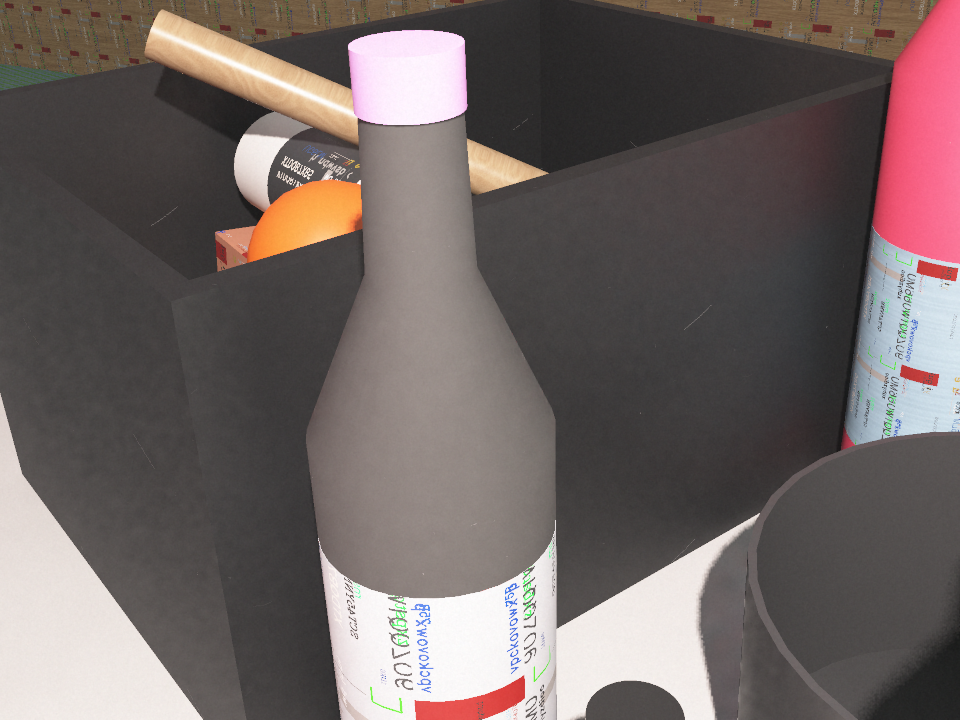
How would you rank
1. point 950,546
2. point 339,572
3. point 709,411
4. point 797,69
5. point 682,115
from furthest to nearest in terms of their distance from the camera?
1. point 682,115
2. point 797,69
3. point 709,411
4. point 950,546
5. point 339,572

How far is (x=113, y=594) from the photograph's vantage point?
0.565m

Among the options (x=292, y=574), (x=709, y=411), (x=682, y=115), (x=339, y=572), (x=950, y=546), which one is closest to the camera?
(x=339, y=572)

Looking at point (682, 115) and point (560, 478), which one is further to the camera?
point (682, 115)

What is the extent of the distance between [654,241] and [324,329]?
0.159 meters

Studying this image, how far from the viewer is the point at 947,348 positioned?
532 millimetres

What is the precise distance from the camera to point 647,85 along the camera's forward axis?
27.74 inches

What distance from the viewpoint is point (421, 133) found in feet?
0.951

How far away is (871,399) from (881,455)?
11.8 centimetres

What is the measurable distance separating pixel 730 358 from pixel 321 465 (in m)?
0.272

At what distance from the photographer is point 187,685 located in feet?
1.633

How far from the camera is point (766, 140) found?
500mm

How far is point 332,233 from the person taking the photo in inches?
18.18

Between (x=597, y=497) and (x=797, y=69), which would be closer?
(x=597, y=497)

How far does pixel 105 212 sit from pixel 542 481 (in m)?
0.390

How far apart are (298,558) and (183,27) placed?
0.900ft

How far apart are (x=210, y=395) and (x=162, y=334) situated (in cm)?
2.5

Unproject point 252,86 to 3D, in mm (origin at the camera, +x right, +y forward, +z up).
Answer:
(-110, 553, 133)

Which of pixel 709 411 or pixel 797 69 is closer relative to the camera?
pixel 709 411

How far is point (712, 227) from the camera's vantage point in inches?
19.64

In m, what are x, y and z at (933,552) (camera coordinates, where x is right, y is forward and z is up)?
(0.194, 0.488, -0.082)

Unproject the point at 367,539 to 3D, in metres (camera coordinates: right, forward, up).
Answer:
(-0.032, 0.327, -0.051)

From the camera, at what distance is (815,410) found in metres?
0.608
